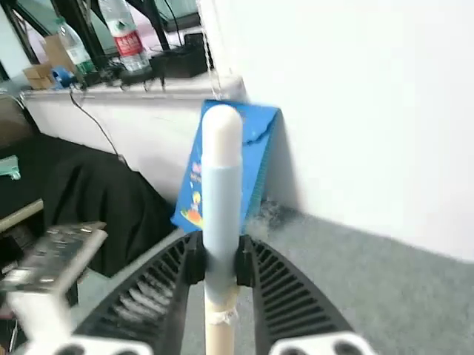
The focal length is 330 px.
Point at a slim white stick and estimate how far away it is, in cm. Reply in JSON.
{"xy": [221, 160], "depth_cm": 10.3}
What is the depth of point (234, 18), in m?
0.54
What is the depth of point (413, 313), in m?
0.41
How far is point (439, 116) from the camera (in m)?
0.39
